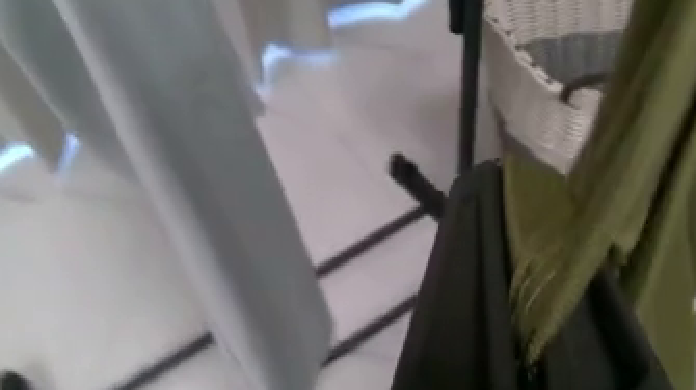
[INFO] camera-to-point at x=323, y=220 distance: 122.2 centimetres
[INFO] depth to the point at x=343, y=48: 151.8 centimetres
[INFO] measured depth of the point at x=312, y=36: 147.5 centimetres
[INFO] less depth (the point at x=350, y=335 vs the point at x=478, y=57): The point at x=478, y=57
